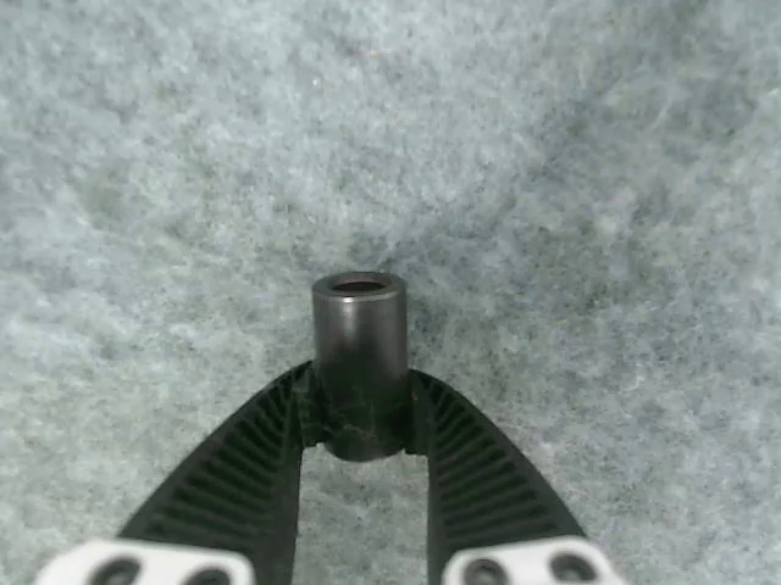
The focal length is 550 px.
Question: How much length does the held sleeve near (359, 335) have (inches)? Leave out the unit.
Answer: 1.5

Question: Looking at the picture, what's the actual width of the held sleeve near (359, 335) (inches)? Leave out the unit.
Answer: 0.7

Question: Looking at this photo, what's the depth of the held sleeve near (359, 335) (inches)? Leave out the unit.
Answer: 4.1

